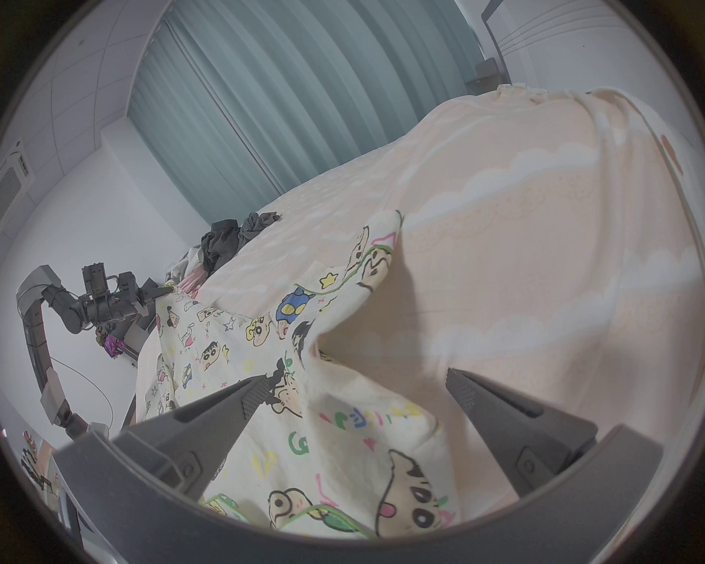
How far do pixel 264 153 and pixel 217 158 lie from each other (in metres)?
0.623

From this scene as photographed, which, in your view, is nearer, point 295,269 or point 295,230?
point 295,269

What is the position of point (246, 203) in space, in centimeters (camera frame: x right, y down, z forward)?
(-114.3, -85.3, 179.7)

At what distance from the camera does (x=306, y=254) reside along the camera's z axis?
27.5cm

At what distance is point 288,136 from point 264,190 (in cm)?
61.2

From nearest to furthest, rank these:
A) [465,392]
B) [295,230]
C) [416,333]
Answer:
1. [465,392]
2. [416,333]
3. [295,230]

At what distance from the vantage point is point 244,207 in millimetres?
1852

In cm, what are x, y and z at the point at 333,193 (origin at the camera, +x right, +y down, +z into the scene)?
(-5.6, -26.9, 54.2)

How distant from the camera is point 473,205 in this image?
84 millimetres

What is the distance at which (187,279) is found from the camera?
0.640 meters

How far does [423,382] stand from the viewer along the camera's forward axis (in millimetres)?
85

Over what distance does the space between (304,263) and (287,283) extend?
35 millimetres

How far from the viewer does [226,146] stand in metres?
1.299

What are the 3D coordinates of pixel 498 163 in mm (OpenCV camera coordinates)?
(79, -65, 76)

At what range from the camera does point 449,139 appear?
0.122 metres

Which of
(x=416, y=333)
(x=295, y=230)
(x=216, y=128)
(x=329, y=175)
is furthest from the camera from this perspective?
(x=216, y=128)

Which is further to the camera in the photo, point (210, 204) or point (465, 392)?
point (210, 204)

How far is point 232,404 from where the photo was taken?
2.30 inches

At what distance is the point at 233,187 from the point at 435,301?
2.271m

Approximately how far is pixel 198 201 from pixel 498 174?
3026 millimetres

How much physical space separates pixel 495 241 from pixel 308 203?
62.7 cm

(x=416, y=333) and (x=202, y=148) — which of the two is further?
(x=202, y=148)

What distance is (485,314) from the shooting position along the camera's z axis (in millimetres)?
69
